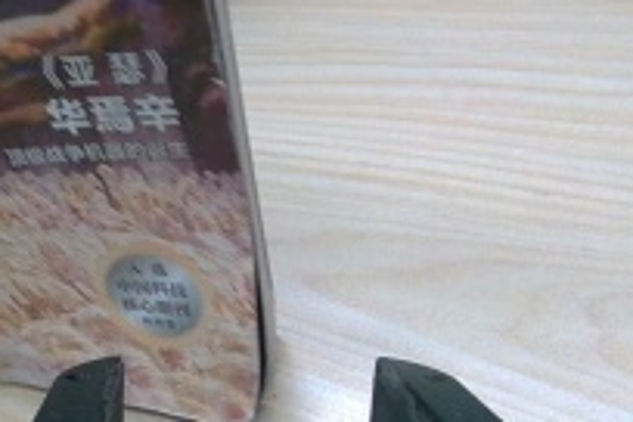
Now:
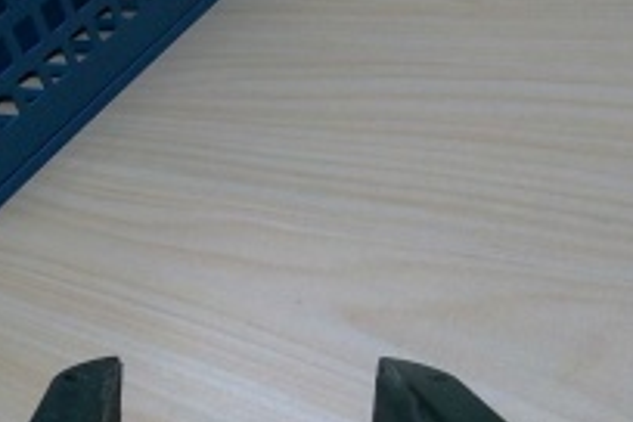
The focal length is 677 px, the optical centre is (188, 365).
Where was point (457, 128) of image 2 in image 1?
[411, 111]
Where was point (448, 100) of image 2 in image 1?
[403, 86]
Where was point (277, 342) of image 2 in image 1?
hidden
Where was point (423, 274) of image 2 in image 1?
[378, 243]
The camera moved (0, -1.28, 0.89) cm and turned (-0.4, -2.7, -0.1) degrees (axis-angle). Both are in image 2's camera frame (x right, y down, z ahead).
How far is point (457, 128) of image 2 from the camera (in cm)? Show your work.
In image 1: (411, 111)
Lens distortion: small
With the camera's turn undone = (411, 111) rotated by (0.4, 2.7, 0.1) degrees = (448, 102)
Disparity in y = 102 − 128 = -26 px
Pixels from centre = 102 − 365 = -263 px
Depth = (focal length × move down − pixels from centre × move ahead) ÷ disparity = (677 × (-1.28) − (-263) × 0.89) ÷ (-26) = (-866.56 − (-234.07)) ÷ (-26) = -632.49 ÷ (-26) = 24.3 cm
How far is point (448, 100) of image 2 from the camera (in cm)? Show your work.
In image 1: (403, 86)
Lens distortion: small
With the camera's turn undone = (403, 86) rotated by (0.4, 2.7, 0.1) degrees = (440, 76)
Disparity in y = 76 − 100 = -24 px
Pixels from centre = 76 − 365 = -289 px
Depth = (focal length × move down − pixels from centre × move ahead) ÷ disparity = (677 × (-1.28) − (-289) × 0.89) ÷ (-24) = (-866.56 − (-257.21)) ÷ (-24) = -609.35 ÷ (-24) = 25.4 cm
